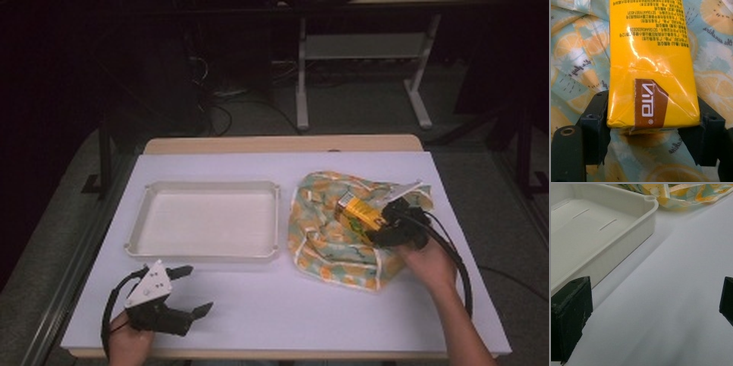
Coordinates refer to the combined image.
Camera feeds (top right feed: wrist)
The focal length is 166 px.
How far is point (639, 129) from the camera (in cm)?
7.1
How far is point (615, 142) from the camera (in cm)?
12.1
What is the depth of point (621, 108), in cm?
7.0
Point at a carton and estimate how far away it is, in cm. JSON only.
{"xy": [649, 76], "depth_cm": 7.4}
